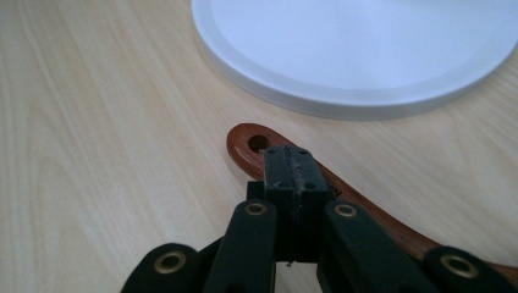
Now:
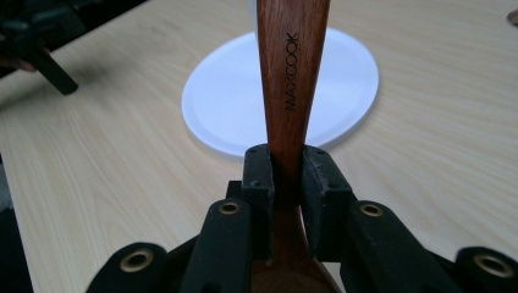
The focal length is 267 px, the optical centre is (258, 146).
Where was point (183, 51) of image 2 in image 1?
out of view
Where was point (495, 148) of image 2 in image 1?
out of view
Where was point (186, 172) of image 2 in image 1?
[182, 101]
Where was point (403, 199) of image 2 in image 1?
out of view
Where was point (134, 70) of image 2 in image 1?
out of view
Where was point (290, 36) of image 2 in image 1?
moved
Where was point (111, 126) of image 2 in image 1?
[77, 12]
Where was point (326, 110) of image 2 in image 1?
[427, 44]
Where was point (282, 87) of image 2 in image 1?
moved
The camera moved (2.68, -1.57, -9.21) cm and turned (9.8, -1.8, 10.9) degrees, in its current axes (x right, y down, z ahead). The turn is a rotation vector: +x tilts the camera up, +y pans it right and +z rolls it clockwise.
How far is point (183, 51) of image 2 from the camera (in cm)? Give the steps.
Match in image 1: out of view, so can't triangulate
Estimated depth ≈ 37.9 cm
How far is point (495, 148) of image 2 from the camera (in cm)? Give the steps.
Match in image 1: out of view, so can't triangulate
Estimated depth ≈ 20.5 cm
